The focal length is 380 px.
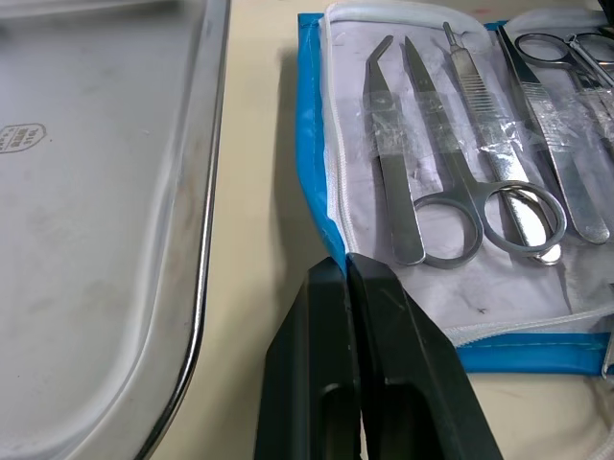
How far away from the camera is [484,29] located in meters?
0.17

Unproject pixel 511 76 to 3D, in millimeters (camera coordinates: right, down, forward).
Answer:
(85, -64, 155)

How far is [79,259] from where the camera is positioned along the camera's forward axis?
137 millimetres

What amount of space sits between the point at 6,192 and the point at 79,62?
108 millimetres

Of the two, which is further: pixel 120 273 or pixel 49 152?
pixel 49 152

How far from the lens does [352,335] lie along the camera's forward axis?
0.07 m

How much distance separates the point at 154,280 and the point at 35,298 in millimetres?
47

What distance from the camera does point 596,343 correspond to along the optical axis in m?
0.10

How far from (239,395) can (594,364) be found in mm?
94

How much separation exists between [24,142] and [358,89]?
167 mm

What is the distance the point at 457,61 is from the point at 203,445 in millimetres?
171

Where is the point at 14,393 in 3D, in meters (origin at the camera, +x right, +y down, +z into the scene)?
(-0.088, 0.049, 0.111)

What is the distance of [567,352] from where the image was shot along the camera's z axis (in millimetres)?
98

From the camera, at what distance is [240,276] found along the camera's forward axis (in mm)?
125

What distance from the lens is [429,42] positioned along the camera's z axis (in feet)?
0.56

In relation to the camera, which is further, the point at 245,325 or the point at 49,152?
the point at 49,152

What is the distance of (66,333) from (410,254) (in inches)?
4.38

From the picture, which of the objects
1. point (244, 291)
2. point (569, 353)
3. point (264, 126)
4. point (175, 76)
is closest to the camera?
point (569, 353)

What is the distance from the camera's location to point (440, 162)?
0.13 meters

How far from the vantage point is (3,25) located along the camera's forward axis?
0.27 meters

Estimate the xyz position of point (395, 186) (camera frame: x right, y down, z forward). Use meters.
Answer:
(0.029, -0.015, 0.125)

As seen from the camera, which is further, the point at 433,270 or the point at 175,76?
the point at 175,76

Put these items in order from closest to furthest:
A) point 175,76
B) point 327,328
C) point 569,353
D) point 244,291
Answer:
point 327,328, point 569,353, point 244,291, point 175,76
